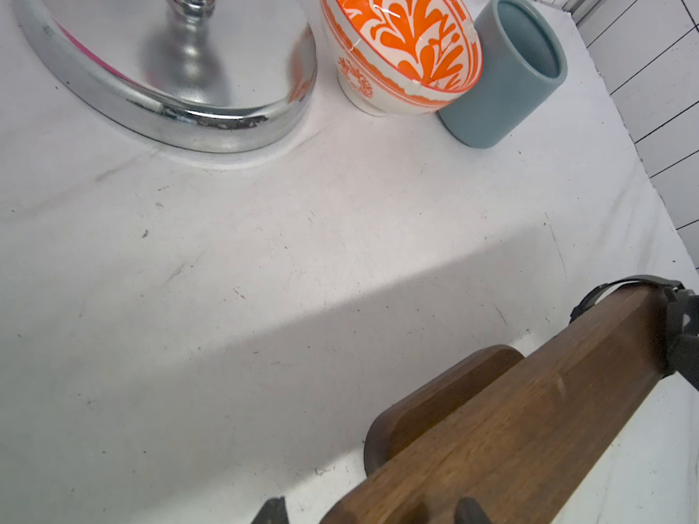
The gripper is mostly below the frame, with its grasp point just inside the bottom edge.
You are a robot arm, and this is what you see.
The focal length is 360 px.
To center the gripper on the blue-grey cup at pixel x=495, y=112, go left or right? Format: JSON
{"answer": "right"}
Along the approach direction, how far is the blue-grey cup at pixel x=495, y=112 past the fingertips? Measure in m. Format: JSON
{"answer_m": 0.247}
